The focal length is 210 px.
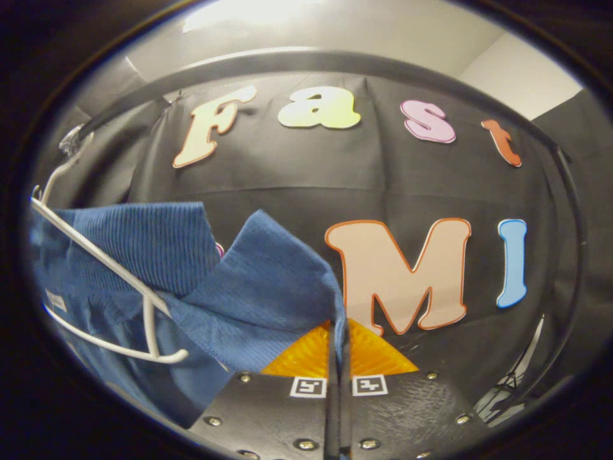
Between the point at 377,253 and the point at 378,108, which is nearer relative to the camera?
the point at 377,253

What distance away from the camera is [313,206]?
42.2cm

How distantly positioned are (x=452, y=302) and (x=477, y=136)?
648 mm

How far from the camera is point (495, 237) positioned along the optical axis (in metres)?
0.367

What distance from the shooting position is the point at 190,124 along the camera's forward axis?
53.2cm

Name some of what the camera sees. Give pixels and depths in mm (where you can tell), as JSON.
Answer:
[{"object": "rail", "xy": [311, 61]}, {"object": "white hanger", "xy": [119, 275]}, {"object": "garment", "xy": [253, 294], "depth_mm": 162}]

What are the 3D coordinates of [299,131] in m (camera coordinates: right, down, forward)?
(-0.027, -0.296, 0.485)

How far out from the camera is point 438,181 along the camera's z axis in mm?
419

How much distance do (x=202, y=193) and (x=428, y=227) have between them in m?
0.544

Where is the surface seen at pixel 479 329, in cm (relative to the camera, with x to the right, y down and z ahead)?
(43.1, 29.6, 32.1)

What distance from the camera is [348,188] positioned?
16.82 inches

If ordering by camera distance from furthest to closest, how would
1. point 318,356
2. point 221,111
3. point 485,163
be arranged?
point 221,111
point 485,163
point 318,356

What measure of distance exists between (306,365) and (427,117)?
0.756 m

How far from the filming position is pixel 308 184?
43.6 centimetres

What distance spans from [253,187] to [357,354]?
43.0cm

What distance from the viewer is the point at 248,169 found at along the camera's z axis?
0.462m

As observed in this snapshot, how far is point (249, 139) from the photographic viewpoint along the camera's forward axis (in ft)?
1.606

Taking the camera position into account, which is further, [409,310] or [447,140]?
[447,140]
